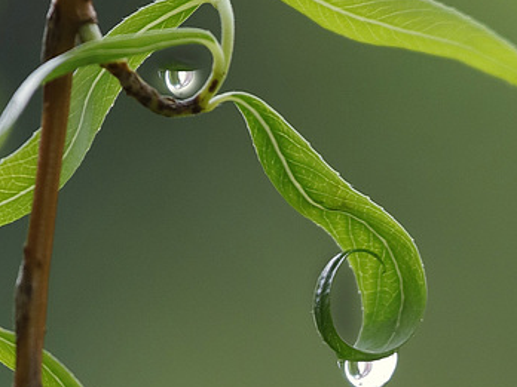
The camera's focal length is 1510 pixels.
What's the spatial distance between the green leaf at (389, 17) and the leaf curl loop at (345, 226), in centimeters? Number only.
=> 2.5
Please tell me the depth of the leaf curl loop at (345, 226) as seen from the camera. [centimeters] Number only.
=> 14.4
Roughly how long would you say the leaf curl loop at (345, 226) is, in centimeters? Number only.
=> 2.8
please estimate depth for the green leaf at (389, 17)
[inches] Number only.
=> 5.0
